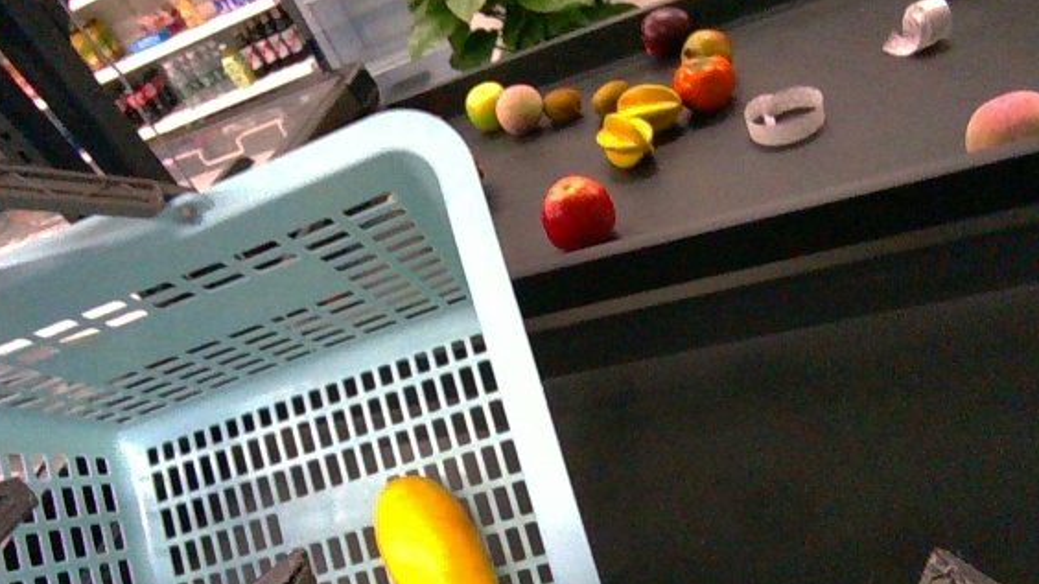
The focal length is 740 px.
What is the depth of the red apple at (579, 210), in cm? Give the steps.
True span ≈ 9.3 cm
Opposite edges: (541, 223), (611, 200)
Span in the image = √((611 − 541)² + (223 − 200)²) = 74 px
Depth = focal length × true span / span in the image = 740 × 9.3 / 74 = 93.0 cm
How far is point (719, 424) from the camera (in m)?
0.66
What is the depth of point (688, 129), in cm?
105.9
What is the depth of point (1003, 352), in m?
0.60
